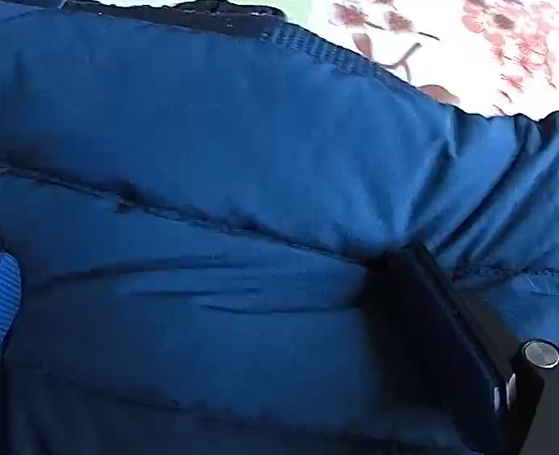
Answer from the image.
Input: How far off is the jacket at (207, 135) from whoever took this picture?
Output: Roughly 11 centimeters from the viewpoint.
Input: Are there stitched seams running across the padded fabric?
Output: Yes, stitched seams run across it.
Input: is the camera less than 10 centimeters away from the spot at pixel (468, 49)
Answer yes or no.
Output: No.
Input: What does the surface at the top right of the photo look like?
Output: It is a white surface with a reddish floral pattern.
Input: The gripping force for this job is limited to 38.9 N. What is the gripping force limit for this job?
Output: 38.9 N
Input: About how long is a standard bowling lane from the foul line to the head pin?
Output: It is about 18.3 metres, or 60 feet, long.
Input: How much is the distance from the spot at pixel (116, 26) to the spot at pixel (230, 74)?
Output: My estimate is 3 centimeters.
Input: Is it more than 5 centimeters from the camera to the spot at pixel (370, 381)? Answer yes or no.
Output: Yes.
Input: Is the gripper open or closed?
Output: I can't tell, because only a dark part of it shows at the lower right edge.
